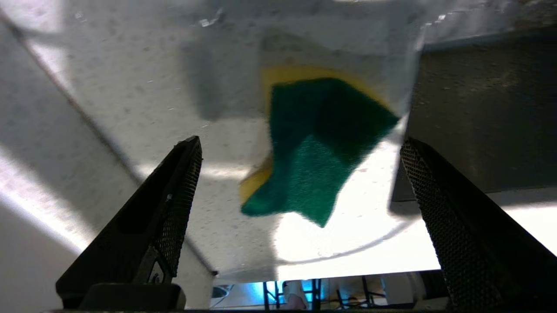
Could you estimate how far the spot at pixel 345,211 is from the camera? About 0.196 m
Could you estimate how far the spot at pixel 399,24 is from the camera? About 0.107 m
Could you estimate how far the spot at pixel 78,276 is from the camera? About 0.065 m
